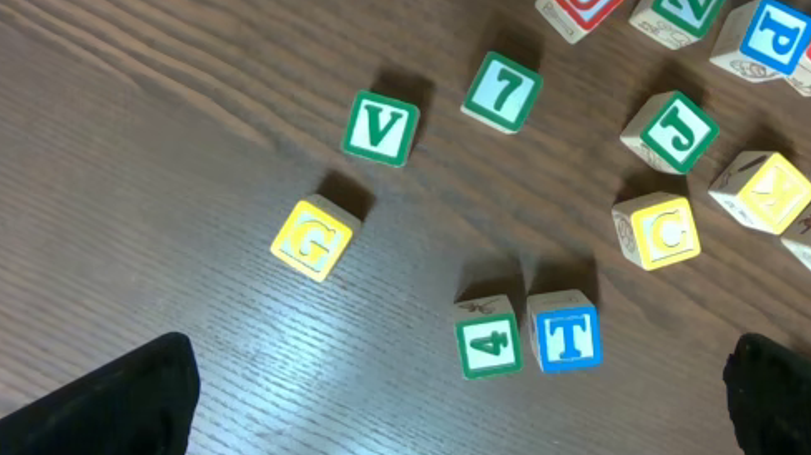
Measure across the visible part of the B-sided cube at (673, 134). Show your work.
Physical size ≈ 3.5 cm
Endpoints: (641, 109), (698, 155)
Size in pixels = √((698 − 641)² + (155 − 109)²) = 73 px
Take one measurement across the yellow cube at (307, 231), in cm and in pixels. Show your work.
Physical size ≈ 3.0 cm
Endpoints: (288, 219), (341, 253)
Size in pixels = √((341 − 288)² + (253 − 219)²) = 63 px
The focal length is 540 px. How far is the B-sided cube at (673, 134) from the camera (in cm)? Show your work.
Distance = focal length × physical size ÷ size in pixels = 540 × 3.5 ÷ 73 = 25.9 cm
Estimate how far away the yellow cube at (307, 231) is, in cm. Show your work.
Distance = focal length × physical size ÷ size in pixels = 540 × 3.0 ÷ 63 = 25.7 cm
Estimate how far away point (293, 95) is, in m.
0.284
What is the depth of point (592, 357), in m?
0.265
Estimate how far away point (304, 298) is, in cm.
29.0
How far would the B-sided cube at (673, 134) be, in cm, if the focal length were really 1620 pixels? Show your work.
Distance = focal length × physical size ÷ size in pixels = 1620 × 3.5 ÷ 73 = 77.7 cm
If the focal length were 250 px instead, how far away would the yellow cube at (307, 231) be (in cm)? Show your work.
Distance = focal length × physical size ÷ size in pixels = 250 × 3.0 ÷ 63 = 11.9 cm
